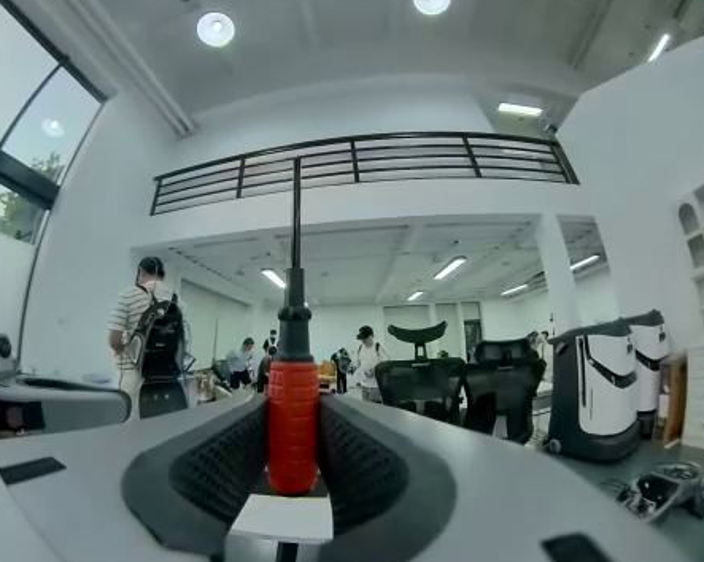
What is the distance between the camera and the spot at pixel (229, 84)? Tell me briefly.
The camera is 2.95 metres from the spot at pixel (229, 84).
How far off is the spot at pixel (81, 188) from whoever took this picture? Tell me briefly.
Roughly 1.48 metres from the viewpoint.
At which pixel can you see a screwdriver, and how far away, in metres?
(291, 426), 0.09 metres
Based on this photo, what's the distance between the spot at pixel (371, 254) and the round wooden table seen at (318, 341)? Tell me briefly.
No round wooden table in view, so I can't say.
